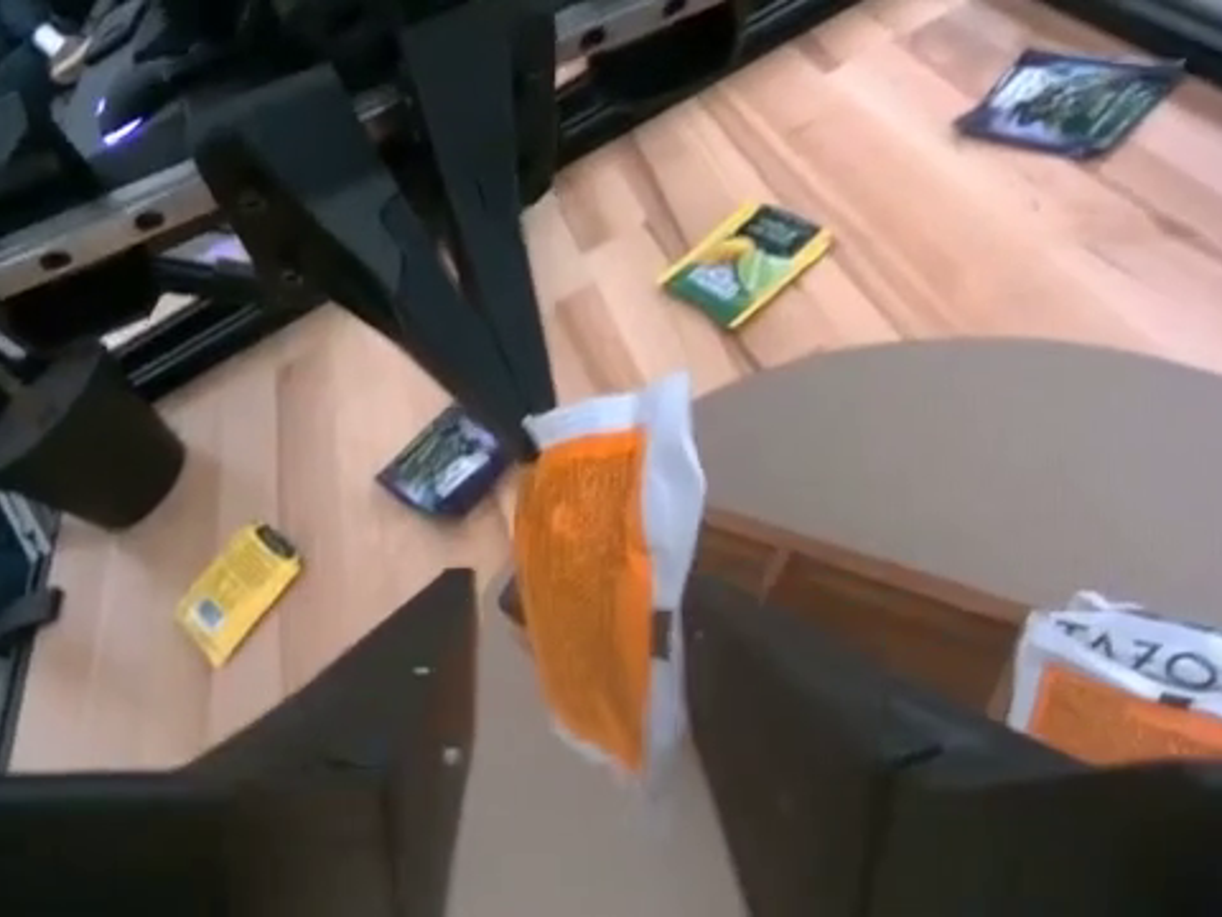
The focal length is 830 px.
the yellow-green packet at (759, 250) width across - 7.6 centimeters.
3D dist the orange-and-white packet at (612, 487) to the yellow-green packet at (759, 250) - 37.1 centimeters.
